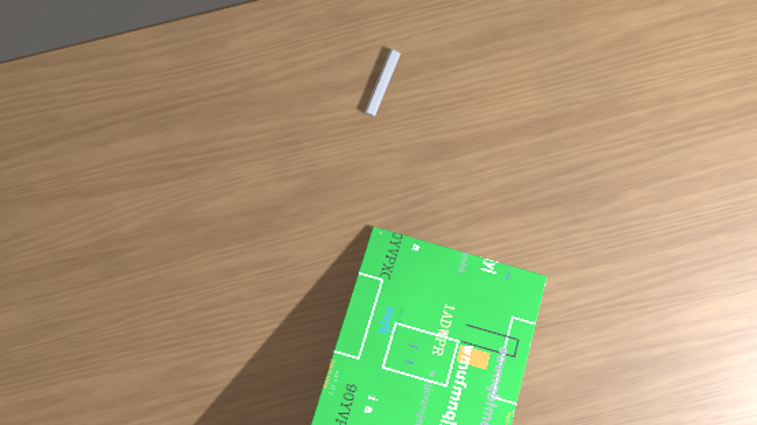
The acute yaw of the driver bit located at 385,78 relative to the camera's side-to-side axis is 68°.
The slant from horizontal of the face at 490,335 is 21°.
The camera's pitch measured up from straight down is 6°.
